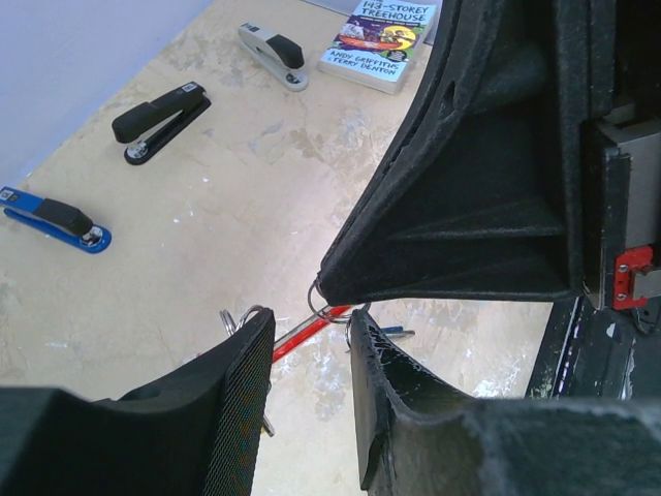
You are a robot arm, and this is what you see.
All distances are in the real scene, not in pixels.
The Euclidean distance from the spot at pixel (466,50) to the spot at pixel (473,111) measures 1.3 cm.
A string stretched from the spot at pixel (451,124) to the spot at pixel (598,338) would measure 48.0 cm.
The vector from the spot at pixel (308,345) to the spot at pixel (248,76) has a length of 44.4 cm.
In this image, the depth of the spot at pixel (466,50) is roughly 8.6 cm.
The z-distance from the camera to the spot at pixel (248,76) is 64.4 cm.
From the viewpoint of this photo, the spot at pixel (308,345) is 45.9 cm away.
From where the picture was taken, the spot at pixel (451,124) is about 9.3 cm away.
